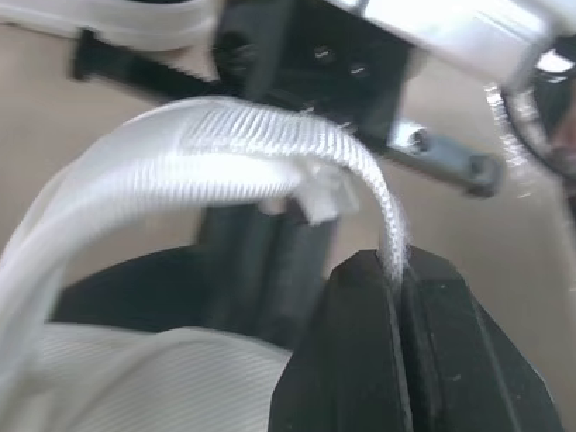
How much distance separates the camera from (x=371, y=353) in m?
0.063

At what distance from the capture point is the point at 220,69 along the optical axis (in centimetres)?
15.3

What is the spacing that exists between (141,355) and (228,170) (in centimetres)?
5.1

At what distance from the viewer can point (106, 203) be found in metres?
0.072

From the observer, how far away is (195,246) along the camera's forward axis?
140 millimetres

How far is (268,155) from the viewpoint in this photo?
8.1 centimetres

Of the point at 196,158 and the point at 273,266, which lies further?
the point at 273,266

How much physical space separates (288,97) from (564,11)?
0.058 m

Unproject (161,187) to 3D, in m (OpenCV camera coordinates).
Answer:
(-0.016, -0.004, 0.073)

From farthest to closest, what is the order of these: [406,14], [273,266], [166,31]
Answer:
[166,31] > [273,266] > [406,14]

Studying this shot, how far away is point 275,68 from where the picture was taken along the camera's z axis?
0.404 ft

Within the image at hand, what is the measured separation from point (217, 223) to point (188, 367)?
0.038 metres

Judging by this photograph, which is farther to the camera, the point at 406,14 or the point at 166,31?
the point at 166,31

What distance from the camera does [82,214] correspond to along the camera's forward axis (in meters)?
0.073

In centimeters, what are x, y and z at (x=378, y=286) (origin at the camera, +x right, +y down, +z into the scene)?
(1.2, 1.0, 7.6)

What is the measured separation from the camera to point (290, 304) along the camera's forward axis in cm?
12.8

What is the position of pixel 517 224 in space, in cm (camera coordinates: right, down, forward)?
(11.0, 0.4, 25.8)

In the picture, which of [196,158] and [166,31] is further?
[166,31]

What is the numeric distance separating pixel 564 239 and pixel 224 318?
0.201 m

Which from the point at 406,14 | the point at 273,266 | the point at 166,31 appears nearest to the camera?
the point at 406,14

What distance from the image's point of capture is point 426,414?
2.29 inches
